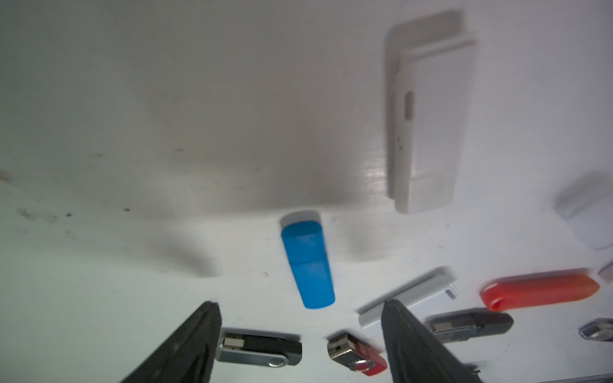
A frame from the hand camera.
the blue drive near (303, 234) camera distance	3 inches
